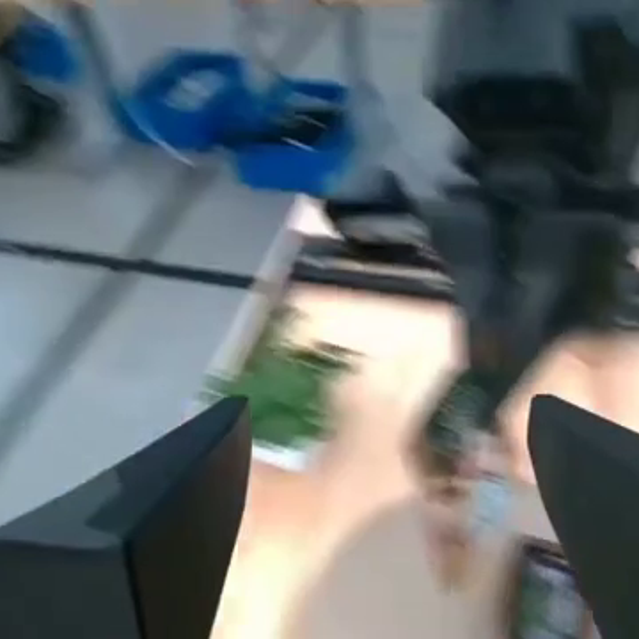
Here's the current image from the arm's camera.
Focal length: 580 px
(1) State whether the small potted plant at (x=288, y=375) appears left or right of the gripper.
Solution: left
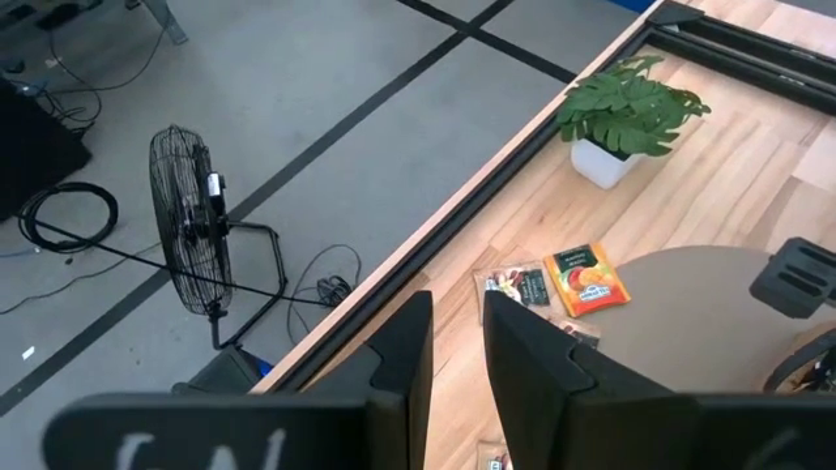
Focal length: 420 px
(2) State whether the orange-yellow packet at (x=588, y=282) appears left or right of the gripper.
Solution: right
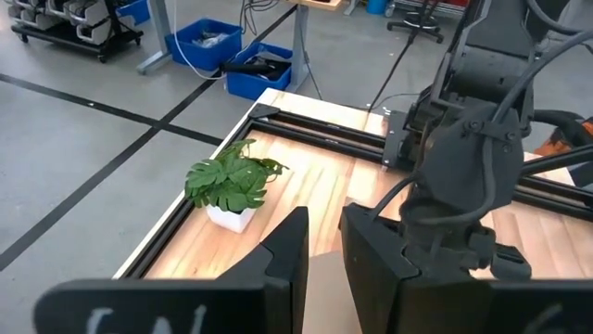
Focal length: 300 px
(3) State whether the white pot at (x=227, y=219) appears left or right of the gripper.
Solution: left
